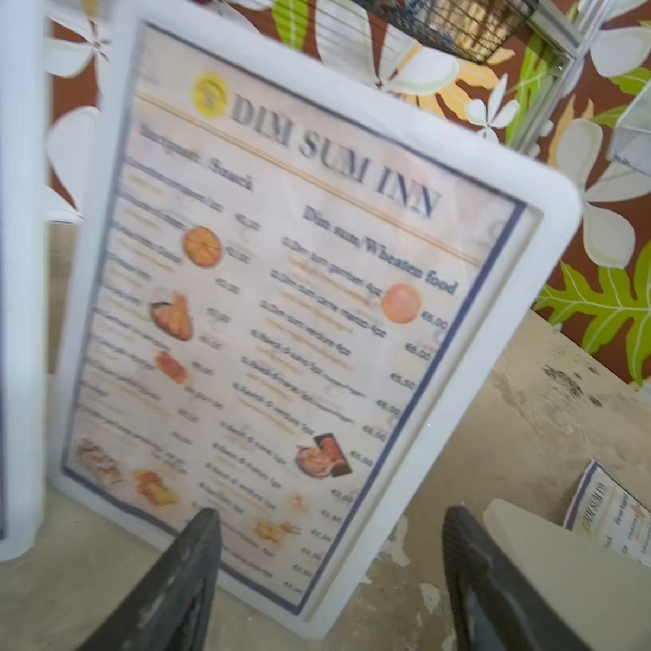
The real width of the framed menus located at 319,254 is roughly 16 cm.
